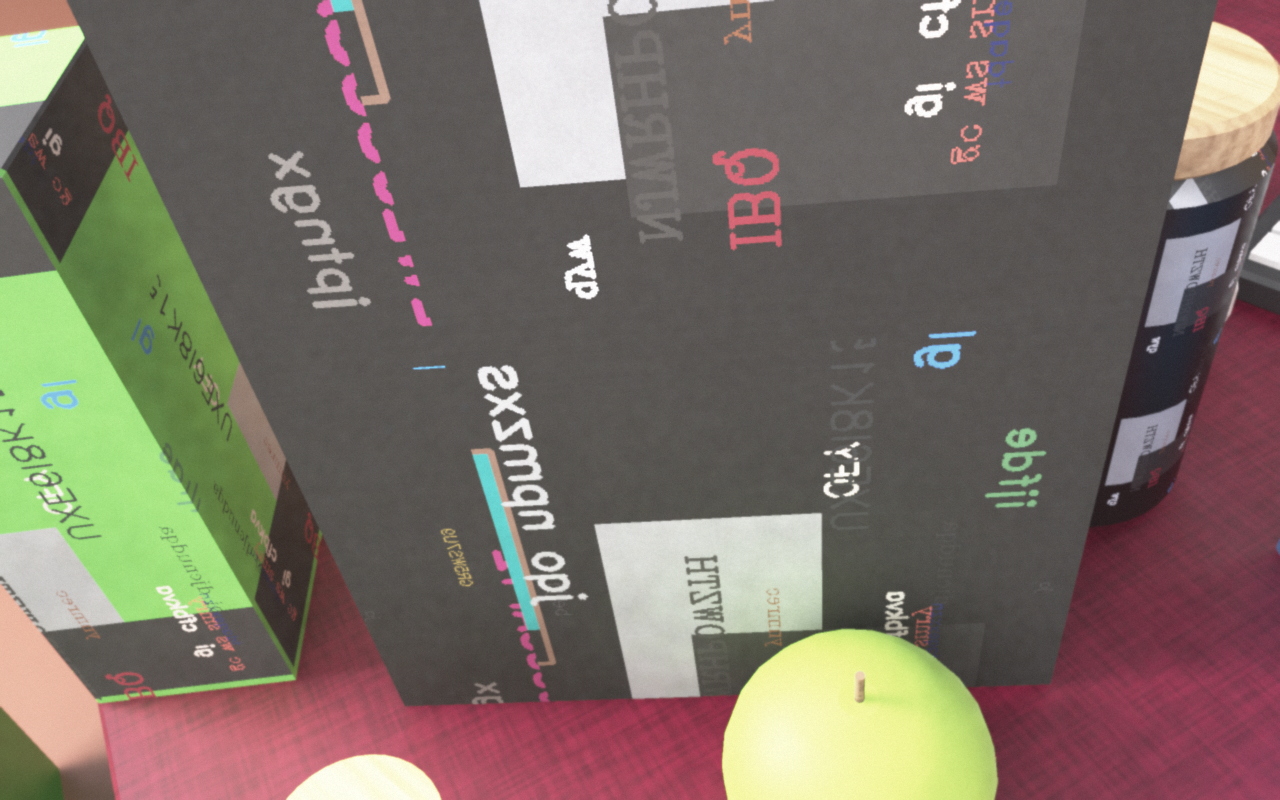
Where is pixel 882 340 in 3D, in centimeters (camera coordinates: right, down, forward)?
(5.2, -1.3, 24.5)

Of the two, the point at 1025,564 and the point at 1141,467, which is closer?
the point at 1025,564

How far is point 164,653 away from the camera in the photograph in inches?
13.87

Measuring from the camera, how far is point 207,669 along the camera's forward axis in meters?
0.359

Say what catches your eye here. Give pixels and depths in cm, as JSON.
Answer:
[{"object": "box", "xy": [128, 415], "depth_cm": 28.4}]

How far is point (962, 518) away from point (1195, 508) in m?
0.137

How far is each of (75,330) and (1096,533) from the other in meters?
0.306

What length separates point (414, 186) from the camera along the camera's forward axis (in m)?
0.221

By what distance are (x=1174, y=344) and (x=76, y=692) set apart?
1101mm

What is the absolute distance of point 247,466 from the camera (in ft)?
1.144

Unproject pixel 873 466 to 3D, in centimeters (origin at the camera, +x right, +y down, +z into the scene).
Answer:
(5.6, 1.6, 27.2)

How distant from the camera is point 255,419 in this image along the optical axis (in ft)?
1.181

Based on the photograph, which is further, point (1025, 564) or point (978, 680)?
point (978, 680)

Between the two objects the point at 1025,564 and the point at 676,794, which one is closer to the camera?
the point at 1025,564

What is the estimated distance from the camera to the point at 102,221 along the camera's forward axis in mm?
277

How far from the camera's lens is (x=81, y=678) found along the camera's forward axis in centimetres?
35.9

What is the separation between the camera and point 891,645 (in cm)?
28.5

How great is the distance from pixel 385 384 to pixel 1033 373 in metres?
0.144
